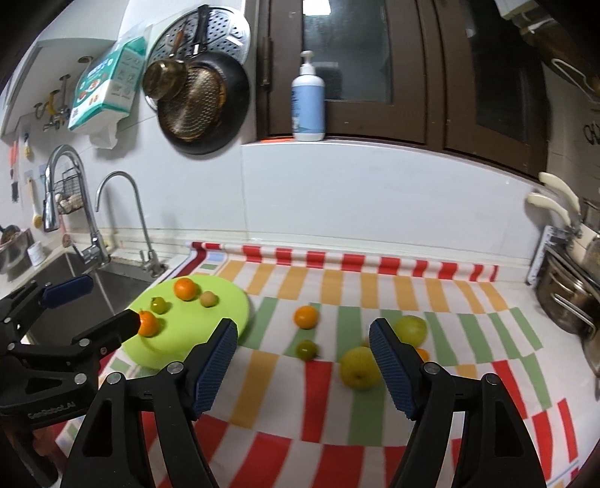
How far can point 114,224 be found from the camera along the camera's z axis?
57.2 centimetres

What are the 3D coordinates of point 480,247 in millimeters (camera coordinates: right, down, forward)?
(397, -25, 406)

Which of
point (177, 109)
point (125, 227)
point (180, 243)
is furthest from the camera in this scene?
point (125, 227)

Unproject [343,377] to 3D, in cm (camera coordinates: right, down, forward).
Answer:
(4.4, 13.1, 22.8)

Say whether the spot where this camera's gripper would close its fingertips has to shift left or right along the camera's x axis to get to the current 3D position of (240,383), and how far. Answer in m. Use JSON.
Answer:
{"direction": "left", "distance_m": 0.076}

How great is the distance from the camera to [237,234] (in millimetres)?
504

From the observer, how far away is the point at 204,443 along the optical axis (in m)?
0.166

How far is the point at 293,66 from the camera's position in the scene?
1.196 feet

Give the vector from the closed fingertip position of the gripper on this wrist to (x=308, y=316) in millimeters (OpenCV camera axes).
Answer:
(7, 45, 189)

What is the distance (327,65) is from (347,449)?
0.627m

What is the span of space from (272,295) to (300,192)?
7.88 inches

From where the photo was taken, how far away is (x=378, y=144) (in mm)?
396

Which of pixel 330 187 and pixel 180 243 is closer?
pixel 330 187

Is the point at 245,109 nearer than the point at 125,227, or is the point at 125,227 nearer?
the point at 245,109

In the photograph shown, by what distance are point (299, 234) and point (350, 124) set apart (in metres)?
0.258

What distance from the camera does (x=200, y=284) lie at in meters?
0.398

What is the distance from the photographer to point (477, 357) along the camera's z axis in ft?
0.810

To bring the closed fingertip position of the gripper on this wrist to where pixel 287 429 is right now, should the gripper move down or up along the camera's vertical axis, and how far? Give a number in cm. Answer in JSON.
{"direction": "down", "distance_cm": 14.1}

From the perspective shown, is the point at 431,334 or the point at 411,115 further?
the point at 411,115

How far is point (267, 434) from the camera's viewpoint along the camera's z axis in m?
0.186

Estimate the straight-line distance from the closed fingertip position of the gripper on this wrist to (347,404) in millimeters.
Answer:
162

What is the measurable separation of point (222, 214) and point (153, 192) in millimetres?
218

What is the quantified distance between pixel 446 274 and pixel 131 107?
86.6 centimetres

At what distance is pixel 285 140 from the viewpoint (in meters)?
0.410

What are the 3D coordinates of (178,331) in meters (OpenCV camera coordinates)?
(-0.190, 0.110, 0.303)

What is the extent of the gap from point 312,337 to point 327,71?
509 millimetres

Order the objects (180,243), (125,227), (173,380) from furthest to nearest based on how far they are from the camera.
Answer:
(125,227), (180,243), (173,380)
